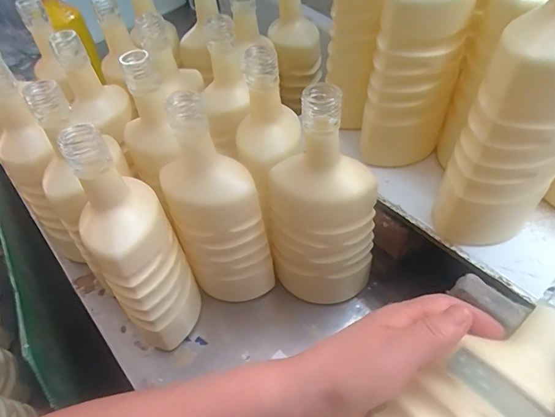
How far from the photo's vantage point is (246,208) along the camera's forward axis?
0.359 metres

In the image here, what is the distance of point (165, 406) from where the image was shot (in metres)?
0.260

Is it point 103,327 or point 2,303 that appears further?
point 2,303

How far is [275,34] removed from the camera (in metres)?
0.534

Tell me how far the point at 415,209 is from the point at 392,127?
0.280ft

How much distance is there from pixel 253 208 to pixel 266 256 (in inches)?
3.09

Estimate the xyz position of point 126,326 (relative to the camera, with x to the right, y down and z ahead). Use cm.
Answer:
(-17.5, 13.7, 45.1)

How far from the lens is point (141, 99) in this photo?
0.391 meters

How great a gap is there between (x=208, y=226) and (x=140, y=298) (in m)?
0.088

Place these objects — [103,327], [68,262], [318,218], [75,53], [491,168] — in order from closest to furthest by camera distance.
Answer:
[491,168] < [318,218] < [75,53] < [103,327] < [68,262]

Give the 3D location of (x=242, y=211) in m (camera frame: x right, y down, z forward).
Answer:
(-0.032, 0.003, 0.358)

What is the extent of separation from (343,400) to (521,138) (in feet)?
0.691

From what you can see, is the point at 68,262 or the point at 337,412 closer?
the point at 337,412

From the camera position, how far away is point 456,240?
0.347m

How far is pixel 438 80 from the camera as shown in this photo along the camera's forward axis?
1.157 ft

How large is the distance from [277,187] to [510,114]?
0.192 metres

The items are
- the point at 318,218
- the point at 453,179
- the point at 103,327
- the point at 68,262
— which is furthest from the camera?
the point at 68,262

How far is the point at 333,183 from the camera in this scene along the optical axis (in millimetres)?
338

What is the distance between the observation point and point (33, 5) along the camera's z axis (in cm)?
44.6

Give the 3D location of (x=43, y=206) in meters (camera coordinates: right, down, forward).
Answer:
(-0.262, -0.002, 0.436)

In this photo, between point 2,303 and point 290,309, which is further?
point 2,303

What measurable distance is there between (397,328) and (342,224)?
0.409 ft

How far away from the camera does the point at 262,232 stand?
0.398 m
